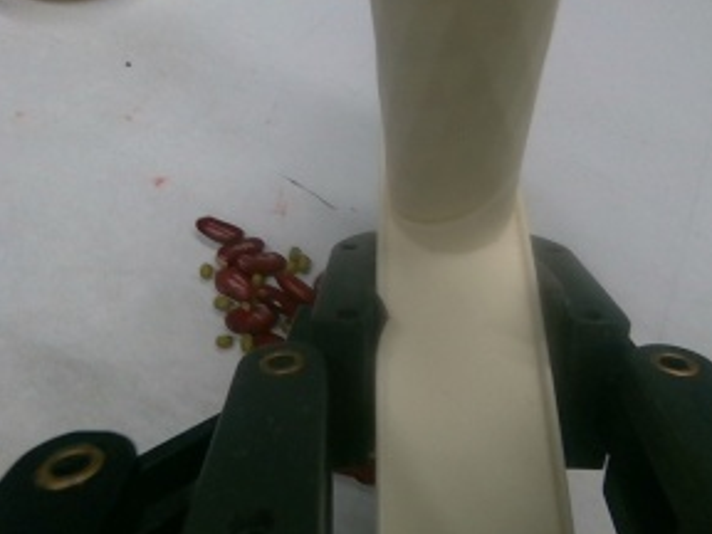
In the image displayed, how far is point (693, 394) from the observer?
6.2 cm

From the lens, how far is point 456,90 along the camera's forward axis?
7.3 centimetres

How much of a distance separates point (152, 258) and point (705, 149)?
232 millimetres

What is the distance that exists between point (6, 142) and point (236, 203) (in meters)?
0.09

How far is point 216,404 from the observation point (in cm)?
15.7

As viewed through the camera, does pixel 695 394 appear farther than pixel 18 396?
No

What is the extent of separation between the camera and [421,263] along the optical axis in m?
0.09

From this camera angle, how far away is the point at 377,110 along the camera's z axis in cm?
22.2

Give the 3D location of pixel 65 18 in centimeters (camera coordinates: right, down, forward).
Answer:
(-12.2, -10.5, 23.5)

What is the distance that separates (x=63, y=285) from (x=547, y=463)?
0.15 metres

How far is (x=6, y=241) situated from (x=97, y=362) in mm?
54

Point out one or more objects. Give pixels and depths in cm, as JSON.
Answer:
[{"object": "cream brush handle", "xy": [461, 152], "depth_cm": 8.2}]

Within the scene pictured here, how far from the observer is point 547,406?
76 mm

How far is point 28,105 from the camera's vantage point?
0.685ft

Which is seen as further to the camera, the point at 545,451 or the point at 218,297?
the point at 218,297

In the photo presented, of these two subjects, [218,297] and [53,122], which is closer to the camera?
[218,297]

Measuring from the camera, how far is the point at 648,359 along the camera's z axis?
69 millimetres

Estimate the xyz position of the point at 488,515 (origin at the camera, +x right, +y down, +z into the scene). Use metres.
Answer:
(0.017, 0.033, 0.069)
